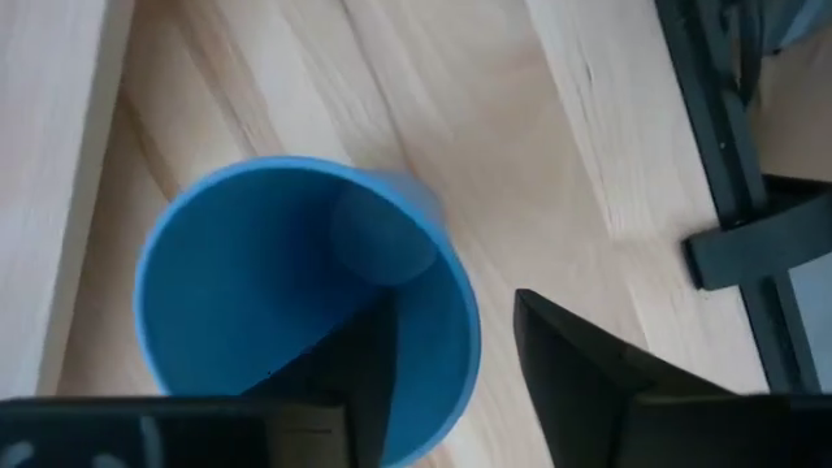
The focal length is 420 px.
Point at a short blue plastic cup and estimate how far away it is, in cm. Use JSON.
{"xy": [295, 234], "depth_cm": 16.5}
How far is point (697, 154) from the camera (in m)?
0.173
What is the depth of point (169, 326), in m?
0.105
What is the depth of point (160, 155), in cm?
19.8
